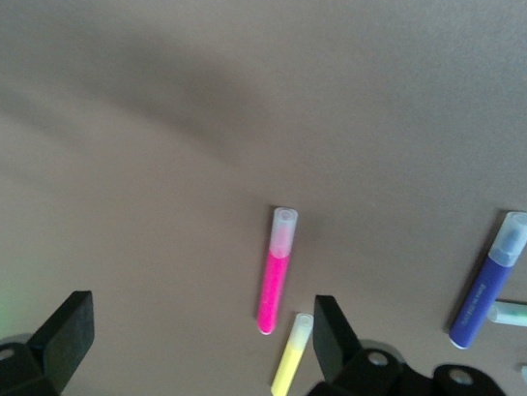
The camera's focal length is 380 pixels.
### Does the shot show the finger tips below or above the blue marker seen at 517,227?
below

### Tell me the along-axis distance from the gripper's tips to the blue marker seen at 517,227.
6.7 cm

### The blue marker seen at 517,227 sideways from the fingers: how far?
18.9 cm right

